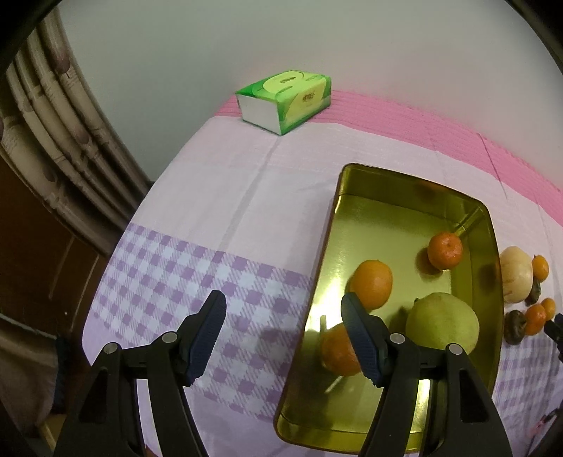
Operator: How much distance separates the camera from the spot at (190, 100)? A rough figure will do.
Robot: From where the picture was taken, the spot at (190, 100) is about 48 centimetres away.
Operator: From where the camera sits, does the spot at (279, 326) lie nearer than the spot at (257, 71)? Reply YES or NO.
Robot: YES
Operator: What's the depth to the spot at (404, 350)? A rough figure will do.
Robot: The spot at (404, 350) sits 6 centimetres from the camera.
Operator: Let me know the depth of the spot at (310, 353). A rough figure will do.
Robot: From the viewpoint of this photo, the spot at (310, 353) is 16 centimetres away.
Operator: If I'm looking through this camera, how far away is the spot at (302, 294)? A rough figure will do.
Robot: The spot at (302, 294) lies at roughly 18 centimetres from the camera.
Operator: Using depth, how far is the spot at (310, 353) from the spot at (279, 326)? A rough figure will do.
Robot: The spot at (310, 353) and the spot at (279, 326) are 4 centimetres apart.
